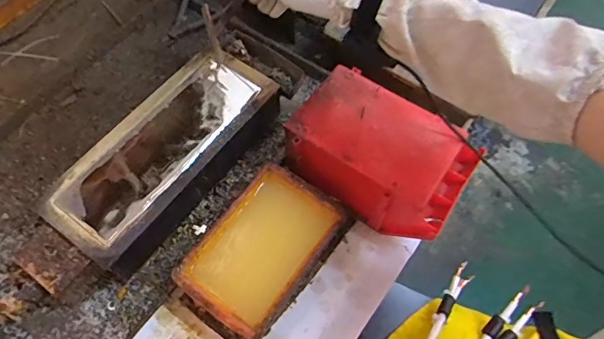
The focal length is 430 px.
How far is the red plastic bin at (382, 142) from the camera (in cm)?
60.7
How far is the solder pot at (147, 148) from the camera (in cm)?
61.9
